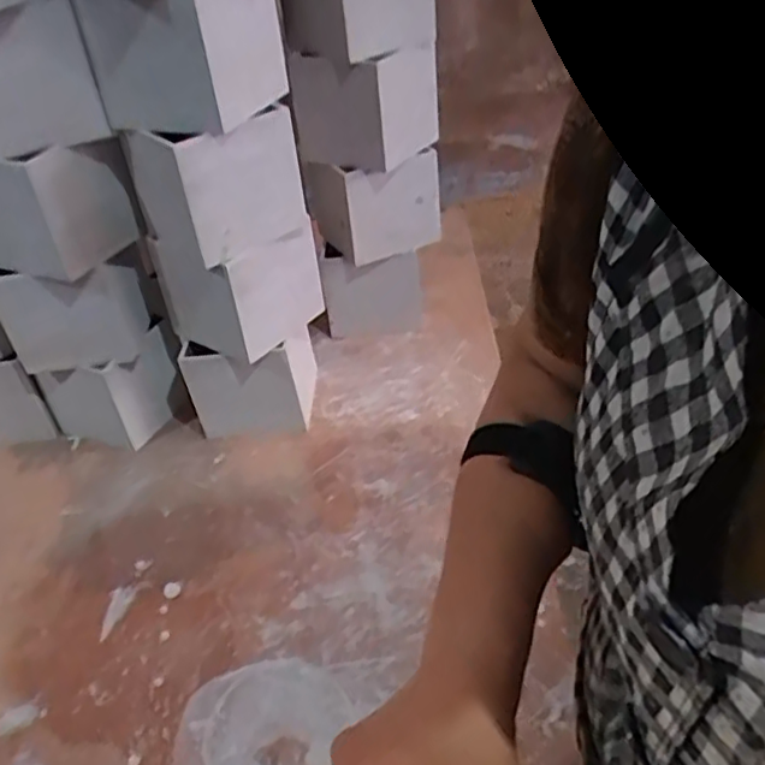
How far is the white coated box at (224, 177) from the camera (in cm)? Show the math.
Edges: (141, 205), (300, 177)
True span ≈ 14.1 cm
Apparent span = √((300 - 141)² + (205 - 177)²) = 161 px
Focal length ≈ 740 px
Depth = focal length × true span / apparent span = 740 × 14.1 / 161 = 64.8 cm
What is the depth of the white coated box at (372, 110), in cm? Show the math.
Edges: (293, 109), (438, 109)
True span ≈ 14.8 cm
Apparent span = 438 - 293 = 145 px
Depth = focal length × true span / apparent span = 740 × 14.8 / 145 = 75.5 cm
